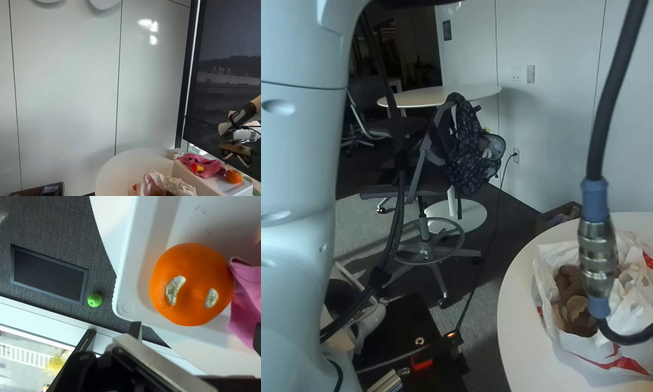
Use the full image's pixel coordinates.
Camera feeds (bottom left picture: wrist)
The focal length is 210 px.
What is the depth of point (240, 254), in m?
0.212
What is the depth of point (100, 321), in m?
1.331
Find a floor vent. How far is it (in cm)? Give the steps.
Pixel: (49, 274)
Edges: (11, 263), (86, 288)
Size in the image = √((86 - 11)² + (288 - 263)²) = 79 px
Actual size ≈ 44.8 cm
Depth = focal length × actual size / size in the image = 210 × 44.8 / 79 = 119.1 cm
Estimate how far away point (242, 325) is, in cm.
22.2
